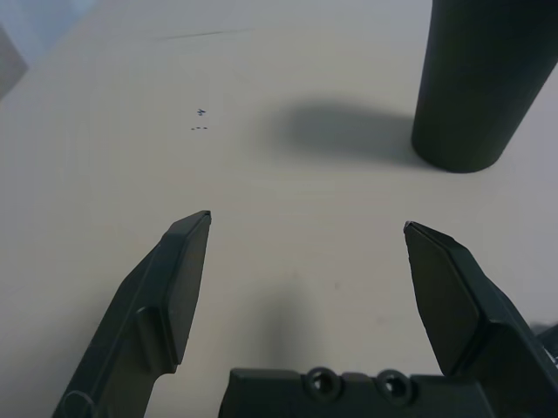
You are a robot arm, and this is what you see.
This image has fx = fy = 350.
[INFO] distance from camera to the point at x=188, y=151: 0.295 m
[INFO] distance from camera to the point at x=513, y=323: 0.076 m
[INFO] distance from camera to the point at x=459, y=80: 0.188 m
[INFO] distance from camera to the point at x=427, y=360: 0.173 m
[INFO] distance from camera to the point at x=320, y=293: 0.207 m
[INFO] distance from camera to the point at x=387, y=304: 0.196 m
